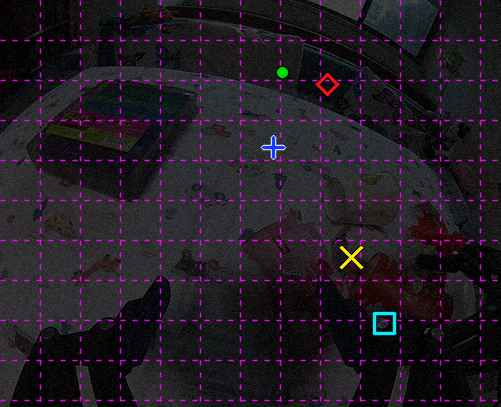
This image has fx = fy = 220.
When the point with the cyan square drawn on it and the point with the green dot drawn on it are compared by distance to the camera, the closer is the point with the cyan square drawn on it.
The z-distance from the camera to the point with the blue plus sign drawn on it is 13 inches.
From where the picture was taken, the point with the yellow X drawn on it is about 9 inches away.
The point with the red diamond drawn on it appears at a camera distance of 40 inches.
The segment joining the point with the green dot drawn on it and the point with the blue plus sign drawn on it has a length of 32 inches.
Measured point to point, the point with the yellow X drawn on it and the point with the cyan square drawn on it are 7 inches apart.
